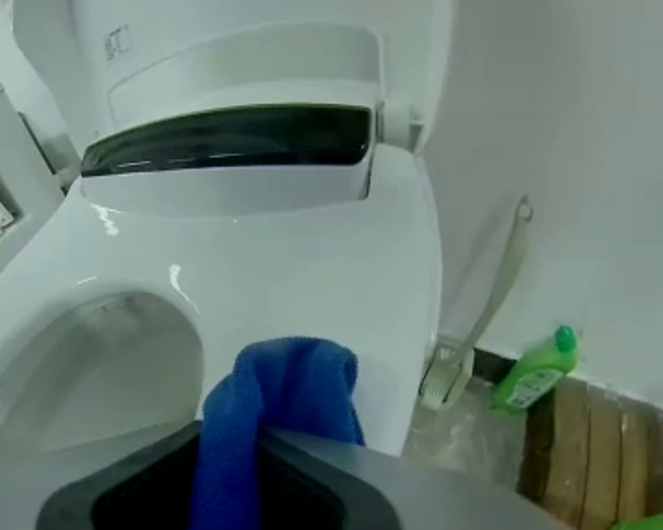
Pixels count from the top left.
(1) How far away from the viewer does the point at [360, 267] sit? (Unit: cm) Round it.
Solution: about 16cm
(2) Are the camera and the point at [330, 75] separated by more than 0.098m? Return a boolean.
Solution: true
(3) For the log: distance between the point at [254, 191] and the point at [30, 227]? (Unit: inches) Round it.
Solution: about 30in
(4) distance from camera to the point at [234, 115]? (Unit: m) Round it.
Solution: about 0.18m
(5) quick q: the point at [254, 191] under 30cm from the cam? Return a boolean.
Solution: true
